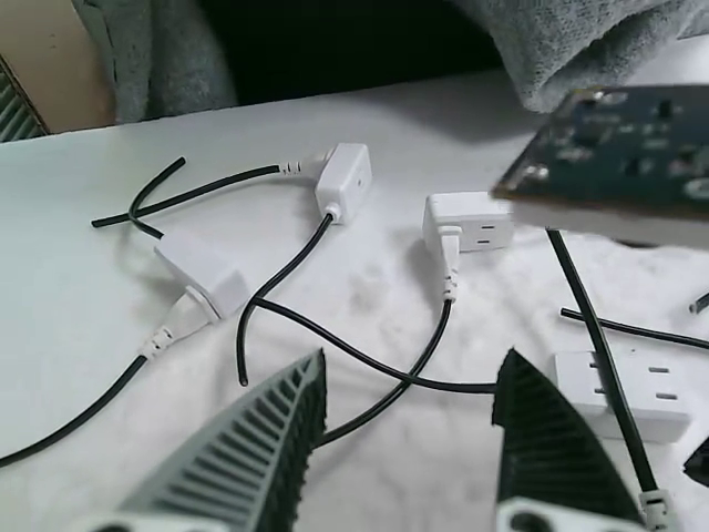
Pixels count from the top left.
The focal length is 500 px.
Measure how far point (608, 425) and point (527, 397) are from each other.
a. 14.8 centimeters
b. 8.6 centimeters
b.
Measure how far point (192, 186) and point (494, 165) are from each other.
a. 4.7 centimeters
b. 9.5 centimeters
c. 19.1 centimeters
c.
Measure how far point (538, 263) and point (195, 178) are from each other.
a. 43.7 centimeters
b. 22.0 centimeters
b.
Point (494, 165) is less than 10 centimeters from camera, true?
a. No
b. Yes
a.
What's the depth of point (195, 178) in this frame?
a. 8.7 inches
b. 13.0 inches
b.
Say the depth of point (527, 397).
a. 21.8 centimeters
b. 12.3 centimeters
b.
